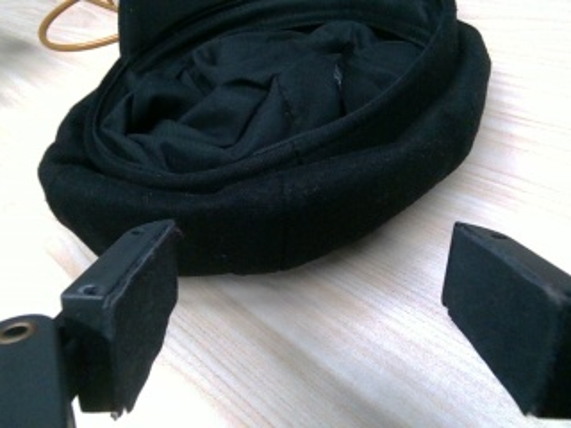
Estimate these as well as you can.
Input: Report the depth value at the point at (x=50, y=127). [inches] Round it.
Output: Looks like 11 inches.
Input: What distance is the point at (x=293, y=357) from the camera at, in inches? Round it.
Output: Roughly 6 inches.
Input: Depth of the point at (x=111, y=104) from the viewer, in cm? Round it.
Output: Maybe 20 centimetres.
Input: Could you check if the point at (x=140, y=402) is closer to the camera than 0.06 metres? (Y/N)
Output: N
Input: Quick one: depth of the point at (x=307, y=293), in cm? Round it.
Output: 16 centimetres, roughly.
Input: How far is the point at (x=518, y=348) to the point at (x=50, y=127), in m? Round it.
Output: Just about 0.31 metres.
